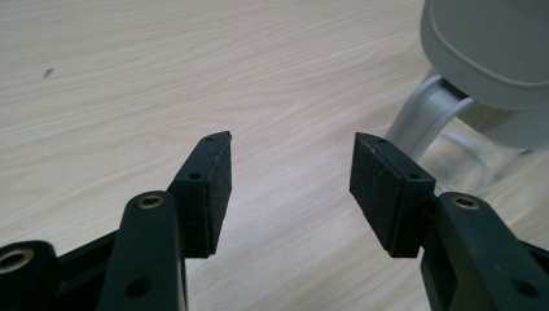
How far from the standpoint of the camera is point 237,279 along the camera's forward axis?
160mm

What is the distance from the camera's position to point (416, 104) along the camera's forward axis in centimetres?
14.4

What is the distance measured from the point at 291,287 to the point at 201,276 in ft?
0.170

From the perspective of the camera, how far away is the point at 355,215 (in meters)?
0.190

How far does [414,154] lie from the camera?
0.501ft

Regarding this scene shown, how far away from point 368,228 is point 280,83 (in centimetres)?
16.2

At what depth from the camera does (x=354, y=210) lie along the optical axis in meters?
0.193

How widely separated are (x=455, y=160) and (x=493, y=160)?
34 mm

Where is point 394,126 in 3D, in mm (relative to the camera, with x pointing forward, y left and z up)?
(156, -66, 16)

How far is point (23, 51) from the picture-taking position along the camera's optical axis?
286 mm

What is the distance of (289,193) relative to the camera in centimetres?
19.8

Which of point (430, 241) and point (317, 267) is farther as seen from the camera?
point (317, 267)

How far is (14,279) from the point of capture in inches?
2.07

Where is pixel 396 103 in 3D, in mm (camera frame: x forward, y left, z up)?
(271, -118, 51)

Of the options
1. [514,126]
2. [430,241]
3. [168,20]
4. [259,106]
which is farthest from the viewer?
[168,20]

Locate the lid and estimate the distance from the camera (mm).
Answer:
(492, 52), 114 mm

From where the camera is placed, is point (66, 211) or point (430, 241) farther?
point (66, 211)

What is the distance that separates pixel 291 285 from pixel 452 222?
116 mm
